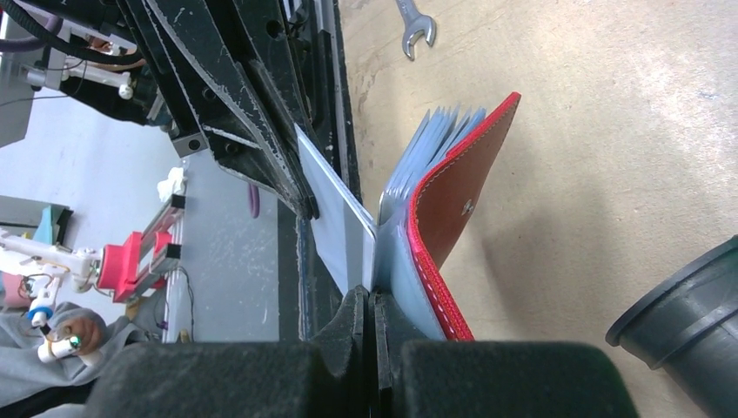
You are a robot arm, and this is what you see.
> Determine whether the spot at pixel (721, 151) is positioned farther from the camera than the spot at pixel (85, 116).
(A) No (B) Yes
(A)
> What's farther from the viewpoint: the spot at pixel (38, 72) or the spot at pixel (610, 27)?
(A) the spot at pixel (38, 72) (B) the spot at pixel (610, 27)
(A)
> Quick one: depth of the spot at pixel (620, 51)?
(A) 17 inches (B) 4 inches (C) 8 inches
(C)
